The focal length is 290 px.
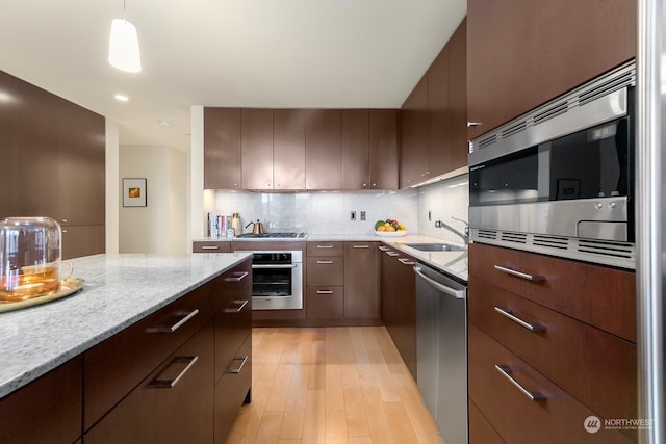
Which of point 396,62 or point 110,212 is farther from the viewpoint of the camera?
point 110,212

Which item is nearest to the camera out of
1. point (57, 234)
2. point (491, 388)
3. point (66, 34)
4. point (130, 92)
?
point (57, 234)

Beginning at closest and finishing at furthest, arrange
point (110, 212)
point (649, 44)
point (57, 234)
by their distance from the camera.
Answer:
point (649, 44) < point (57, 234) < point (110, 212)

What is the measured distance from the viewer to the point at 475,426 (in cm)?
118

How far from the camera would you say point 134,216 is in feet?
18.4

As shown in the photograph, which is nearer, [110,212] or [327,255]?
[327,255]

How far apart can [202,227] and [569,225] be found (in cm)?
333

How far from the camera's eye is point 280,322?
10.2ft

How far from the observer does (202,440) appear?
1083 millimetres

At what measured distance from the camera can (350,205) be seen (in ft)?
12.1

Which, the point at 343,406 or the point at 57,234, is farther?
the point at 343,406

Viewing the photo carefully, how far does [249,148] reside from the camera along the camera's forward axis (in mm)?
3326

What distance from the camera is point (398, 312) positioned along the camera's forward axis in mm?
2354

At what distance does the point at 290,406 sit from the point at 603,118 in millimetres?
1975

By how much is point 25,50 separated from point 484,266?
3.61 metres

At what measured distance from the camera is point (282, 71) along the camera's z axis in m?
2.53

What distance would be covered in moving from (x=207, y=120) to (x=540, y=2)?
3263 mm

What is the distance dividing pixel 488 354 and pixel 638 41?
1.01m

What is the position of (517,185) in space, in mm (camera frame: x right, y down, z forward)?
(607, -120, 947)

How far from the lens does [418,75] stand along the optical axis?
2580 mm

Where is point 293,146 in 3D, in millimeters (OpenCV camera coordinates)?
(-451, -878, 3334)

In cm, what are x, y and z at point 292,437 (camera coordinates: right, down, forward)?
(-21, 114, 152)

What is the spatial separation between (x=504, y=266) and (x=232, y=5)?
2.05m
